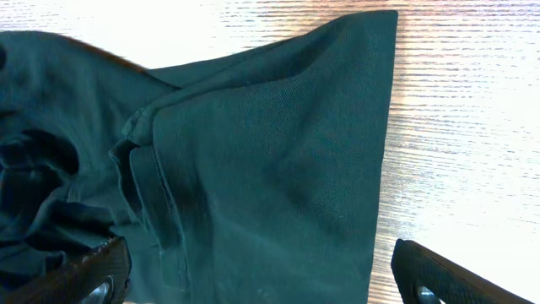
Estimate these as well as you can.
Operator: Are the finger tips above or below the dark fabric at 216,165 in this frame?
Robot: below
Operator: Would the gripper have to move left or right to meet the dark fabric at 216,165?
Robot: left
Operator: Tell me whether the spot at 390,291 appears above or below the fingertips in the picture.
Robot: below
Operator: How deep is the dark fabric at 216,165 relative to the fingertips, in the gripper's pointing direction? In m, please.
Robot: 0.091
